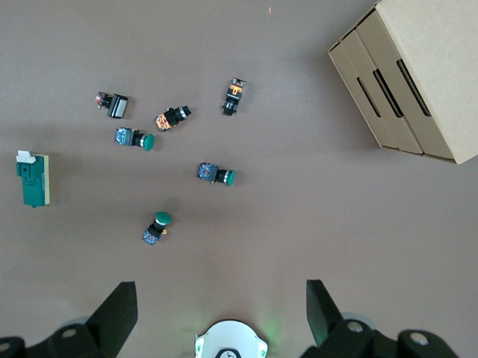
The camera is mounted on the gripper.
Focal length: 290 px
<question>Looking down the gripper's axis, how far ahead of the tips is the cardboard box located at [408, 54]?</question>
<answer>~23.0 centimeters.</answer>
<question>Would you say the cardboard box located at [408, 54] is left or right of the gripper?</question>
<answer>Right.</answer>
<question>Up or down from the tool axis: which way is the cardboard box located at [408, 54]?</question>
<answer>Up.</answer>
